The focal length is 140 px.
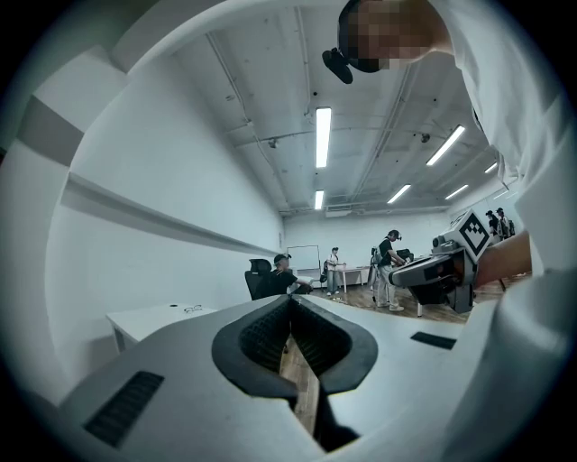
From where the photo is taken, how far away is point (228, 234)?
1.91 metres

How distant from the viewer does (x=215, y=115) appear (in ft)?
4.89

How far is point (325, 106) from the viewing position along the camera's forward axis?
1.42m

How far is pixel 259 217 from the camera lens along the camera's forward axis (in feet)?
10.43

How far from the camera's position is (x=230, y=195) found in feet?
6.59

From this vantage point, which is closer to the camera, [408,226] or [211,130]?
[211,130]

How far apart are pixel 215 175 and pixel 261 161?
1.28m

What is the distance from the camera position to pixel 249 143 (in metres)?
2.09

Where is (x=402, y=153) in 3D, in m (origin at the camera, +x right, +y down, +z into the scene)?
(2.963, -1.966, 2.665)

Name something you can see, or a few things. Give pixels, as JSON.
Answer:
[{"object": "table", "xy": [148, 318]}]

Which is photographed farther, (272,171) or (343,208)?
(343,208)

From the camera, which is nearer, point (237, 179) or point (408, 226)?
point (237, 179)

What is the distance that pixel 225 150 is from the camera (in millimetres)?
1862

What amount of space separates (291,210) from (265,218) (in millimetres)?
1831

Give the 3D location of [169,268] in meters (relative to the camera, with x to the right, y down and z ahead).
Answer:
(-1.130, 0.371, 1.019)

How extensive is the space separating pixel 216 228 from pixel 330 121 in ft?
7.08

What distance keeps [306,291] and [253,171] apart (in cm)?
268.1

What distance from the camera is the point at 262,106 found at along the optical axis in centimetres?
166.4
